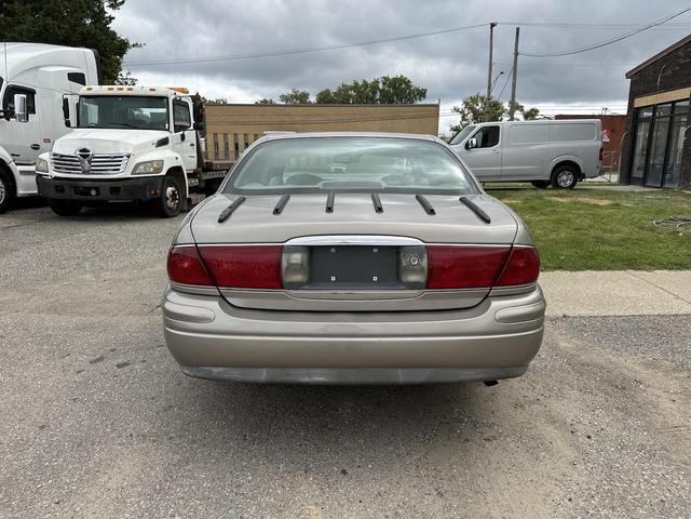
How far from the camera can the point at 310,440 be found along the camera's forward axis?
277 centimetres

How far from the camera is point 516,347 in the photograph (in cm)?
245

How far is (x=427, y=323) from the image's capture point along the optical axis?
2.38m

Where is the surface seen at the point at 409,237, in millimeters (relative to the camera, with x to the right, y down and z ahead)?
(287, -99, 2389)

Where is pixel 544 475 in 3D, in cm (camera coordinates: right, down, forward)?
(92, 100, 248)

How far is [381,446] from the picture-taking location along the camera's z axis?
2.72 meters

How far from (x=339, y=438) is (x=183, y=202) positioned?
9193 mm

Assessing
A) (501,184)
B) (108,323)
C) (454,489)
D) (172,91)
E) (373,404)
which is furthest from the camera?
(501,184)

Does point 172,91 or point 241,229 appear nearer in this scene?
point 241,229

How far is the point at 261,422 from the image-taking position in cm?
295

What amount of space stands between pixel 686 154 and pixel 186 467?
58.1 feet

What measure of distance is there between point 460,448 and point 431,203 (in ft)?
4.10

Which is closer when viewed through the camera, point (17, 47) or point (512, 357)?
point (512, 357)

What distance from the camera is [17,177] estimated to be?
1096cm

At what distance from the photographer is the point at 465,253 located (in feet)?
7.92

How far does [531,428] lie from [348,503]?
1.17 meters

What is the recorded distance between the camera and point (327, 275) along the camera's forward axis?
2.40m

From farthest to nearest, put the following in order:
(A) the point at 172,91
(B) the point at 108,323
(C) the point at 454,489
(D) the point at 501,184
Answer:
(D) the point at 501,184, (A) the point at 172,91, (B) the point at 108,323, (C) the point at 454,489

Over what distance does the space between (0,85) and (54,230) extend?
3877 mm

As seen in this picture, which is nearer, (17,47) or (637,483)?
(637,483)

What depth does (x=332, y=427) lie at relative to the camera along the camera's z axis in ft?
9.50

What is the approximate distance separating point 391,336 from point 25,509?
169cm

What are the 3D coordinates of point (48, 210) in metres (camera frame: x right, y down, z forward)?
(-6.66, -1.10, 11.98)
